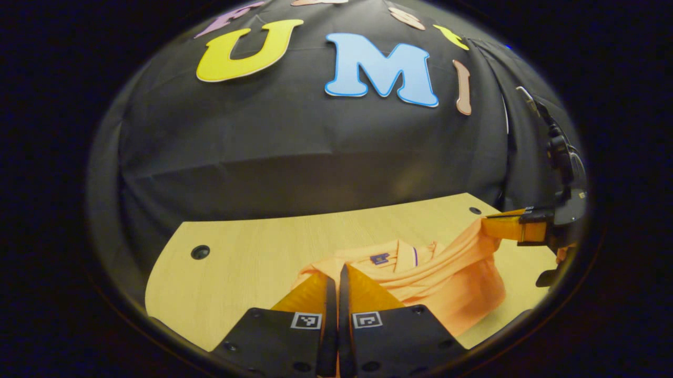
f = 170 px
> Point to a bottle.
This image doesn't seem to have a bottle in it.
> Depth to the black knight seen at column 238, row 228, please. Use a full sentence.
I can't spot any black knight.
